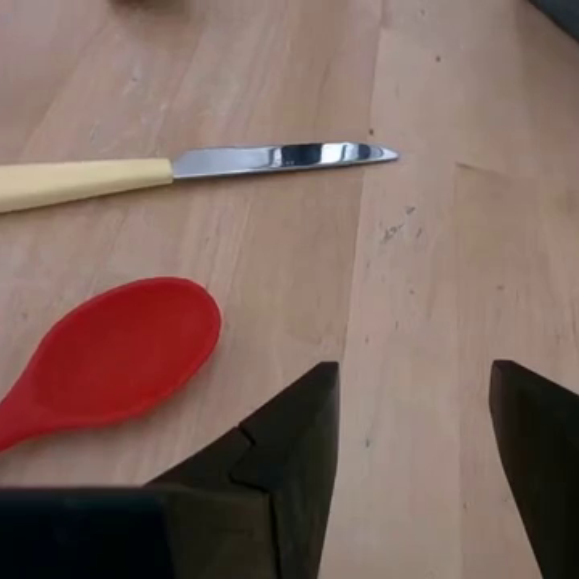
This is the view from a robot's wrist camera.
1. State which side of the image the red spoon at (126, 348) should be moved toward to align with the gripper.
right
2. Would the fingertips overshoot the red spoon at (126, 348) if the gripper advanced 3.5 centimetres? Reply YES or NO.
NO
